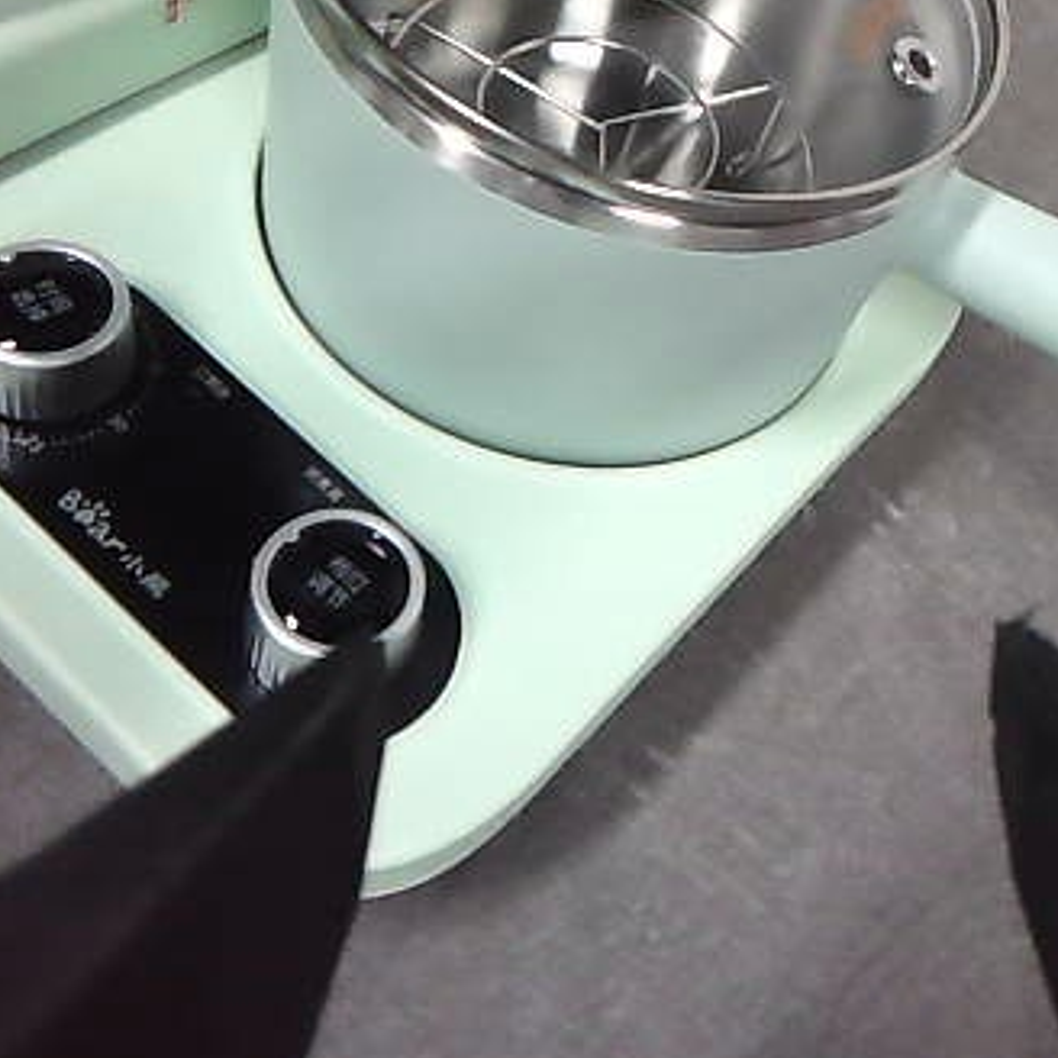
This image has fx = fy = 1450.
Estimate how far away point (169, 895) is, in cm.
8.1
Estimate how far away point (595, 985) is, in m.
0.318
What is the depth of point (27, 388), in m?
0.289
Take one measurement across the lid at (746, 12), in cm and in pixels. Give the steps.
True size: about 15.0 cm
Opposite edges: (305, 16), (1001, 11)
Size in pixels = sqrt((1001 - 305)^2 + (16 - 11)^2) = 696 px
